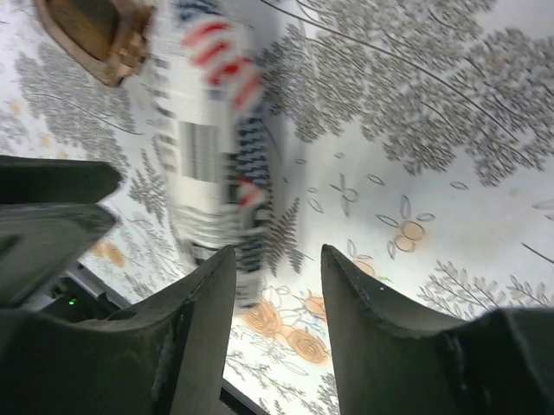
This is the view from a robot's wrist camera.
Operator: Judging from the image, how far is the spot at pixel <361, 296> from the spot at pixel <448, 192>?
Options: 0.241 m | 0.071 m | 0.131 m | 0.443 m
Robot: 0.071 m
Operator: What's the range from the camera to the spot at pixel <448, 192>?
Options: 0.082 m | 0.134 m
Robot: 0.134 m
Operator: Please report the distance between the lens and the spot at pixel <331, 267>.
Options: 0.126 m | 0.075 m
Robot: 0.126 m
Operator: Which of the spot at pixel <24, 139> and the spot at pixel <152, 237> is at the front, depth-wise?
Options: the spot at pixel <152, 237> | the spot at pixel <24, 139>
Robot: the spot at pixel <152, 237>
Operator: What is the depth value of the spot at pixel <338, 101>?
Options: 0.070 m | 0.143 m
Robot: 0.143 m
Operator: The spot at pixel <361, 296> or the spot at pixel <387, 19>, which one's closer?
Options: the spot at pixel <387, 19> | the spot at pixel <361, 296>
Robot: the spot at pixel <361, 296>
